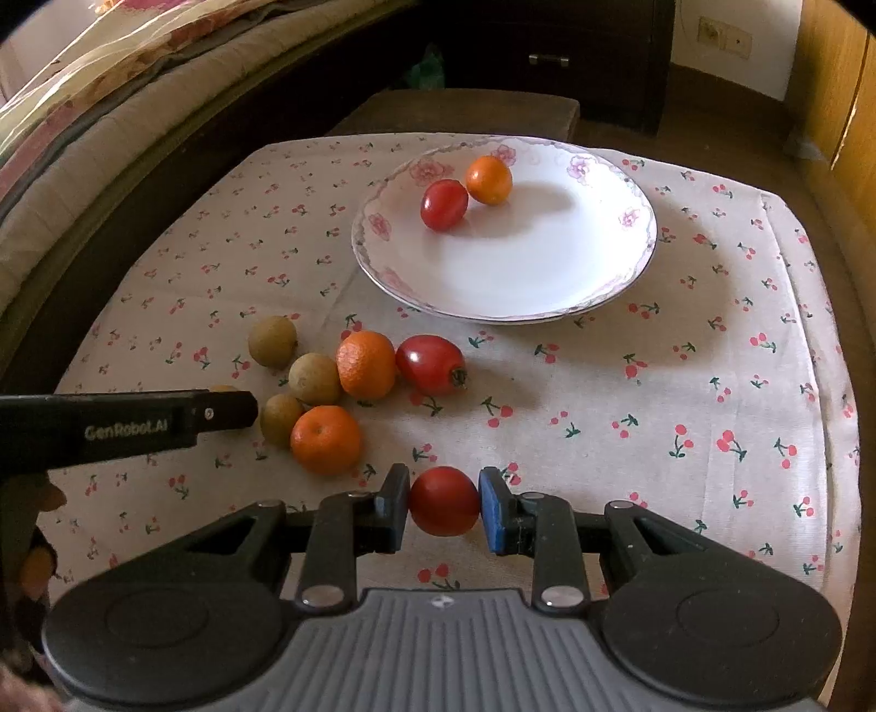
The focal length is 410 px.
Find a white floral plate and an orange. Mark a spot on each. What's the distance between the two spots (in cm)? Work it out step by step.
White floral plate: at (573, 236), depth ≈ 24.6 cm
Orange: at (327, 436), depth ≈ 18.1 cm
Gap in the image plane ≈ 18.3 cm
Depth gap = 24.6 − 18.1 = 6.5 cm
Distance = √(gap in the image plane² + depth gap²) = √(18.3² + 6.5²) = 19.4 cm
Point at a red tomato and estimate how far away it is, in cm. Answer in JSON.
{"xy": [442, 503], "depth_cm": 12.6}
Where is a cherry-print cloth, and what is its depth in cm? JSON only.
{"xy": [698, 398], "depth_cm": 18.4}
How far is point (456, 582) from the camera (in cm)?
16.3
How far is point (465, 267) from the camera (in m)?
0.246
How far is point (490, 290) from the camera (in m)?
0.233
